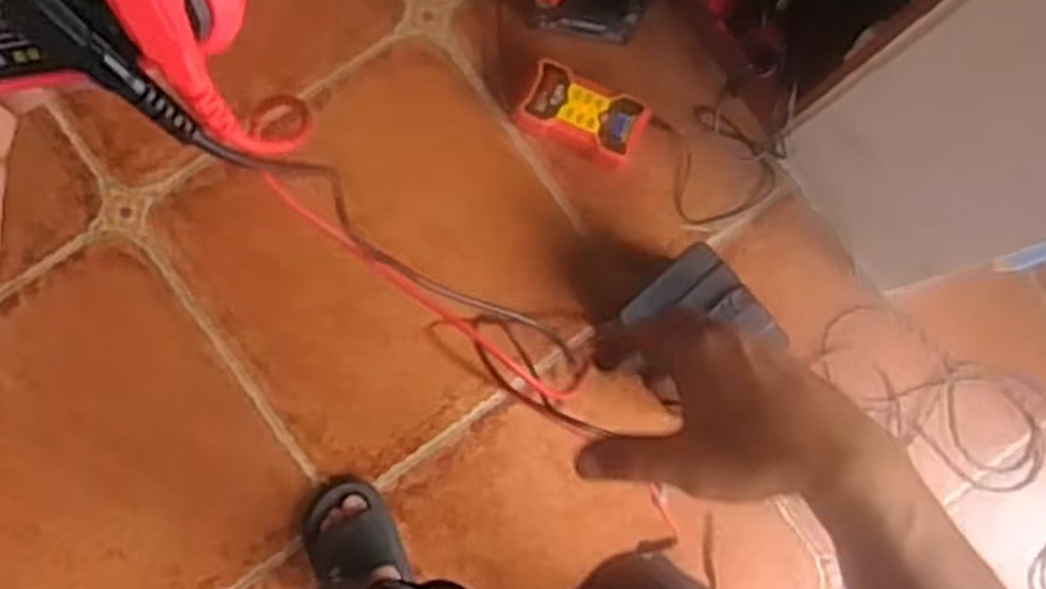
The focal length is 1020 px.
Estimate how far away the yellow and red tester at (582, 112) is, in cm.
139.6
